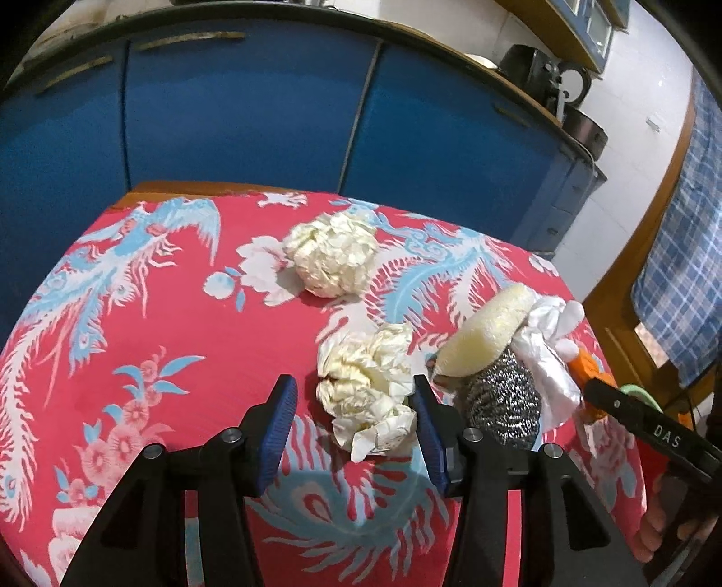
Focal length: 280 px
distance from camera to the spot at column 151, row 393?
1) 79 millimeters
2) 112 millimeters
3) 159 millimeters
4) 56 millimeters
2
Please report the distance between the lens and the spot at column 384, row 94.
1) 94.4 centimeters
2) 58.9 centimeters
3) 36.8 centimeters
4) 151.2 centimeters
3
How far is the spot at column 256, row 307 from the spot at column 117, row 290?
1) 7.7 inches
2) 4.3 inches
2
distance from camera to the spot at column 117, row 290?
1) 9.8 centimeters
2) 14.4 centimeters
2
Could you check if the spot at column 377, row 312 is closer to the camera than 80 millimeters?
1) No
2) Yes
1
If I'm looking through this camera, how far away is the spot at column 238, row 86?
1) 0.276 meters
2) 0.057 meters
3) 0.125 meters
1
